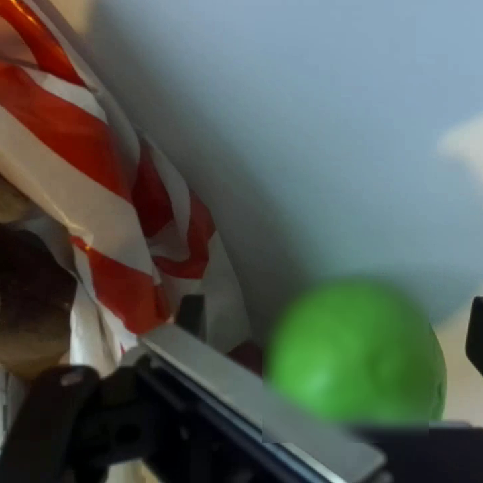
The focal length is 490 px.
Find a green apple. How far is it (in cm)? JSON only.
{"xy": [359, 355], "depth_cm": 18.5}
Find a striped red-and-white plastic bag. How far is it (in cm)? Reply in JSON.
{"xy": [42, 121], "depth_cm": 16.0}
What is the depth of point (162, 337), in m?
0.116
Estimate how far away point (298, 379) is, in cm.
19.1
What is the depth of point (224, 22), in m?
0.196
